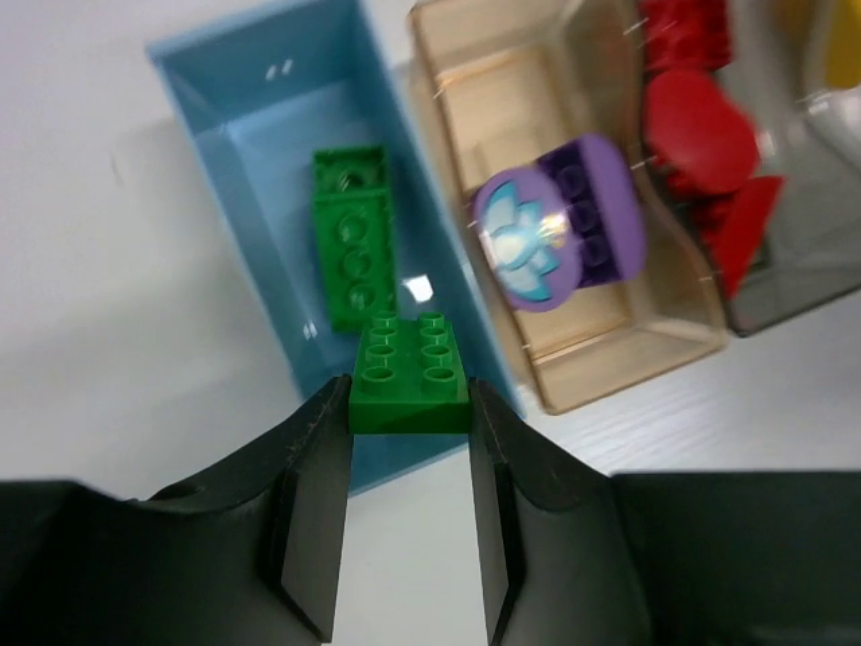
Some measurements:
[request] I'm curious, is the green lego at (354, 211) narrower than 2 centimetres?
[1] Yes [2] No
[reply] 2
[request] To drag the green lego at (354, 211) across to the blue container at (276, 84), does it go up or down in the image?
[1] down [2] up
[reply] 2
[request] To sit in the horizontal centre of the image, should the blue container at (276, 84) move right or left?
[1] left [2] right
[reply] 2
